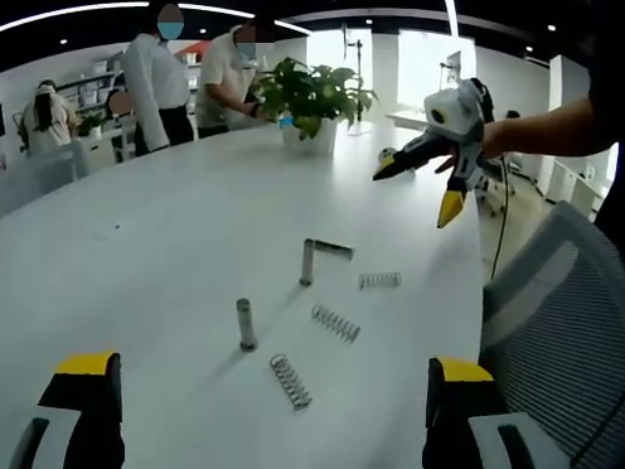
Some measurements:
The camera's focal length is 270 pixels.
Question: Could you work out the distance between pixel [58, 306] and pixel [161, 231] in cm? No need to be exact. Write numbers in words.
Answer: twenty-two centimetres

Question: From the camera's point of view, which is nearer: pixel [368, 52] or pixel [430, 44]?
Answer: pixel [430, 44]

Question: What distance separates pixel [368, 138] from the camera in cm? No need to be exact. Write numbers in words.
Answer: one hundred twenty-two centimetres

Question: Say how far pixel [430, 44] is from pixel [368, 138]. Report lengths in cm. No need to be exact. Write numbers in words.
Answer: four hundred twenty-one centimetres

Question: I'd like to know the distance between pixel [208, 410] and pixel [368, 52]. Report lengths in cm. No need to be exact. Write numbers in words.
Answer: five hundred sixty centimetres

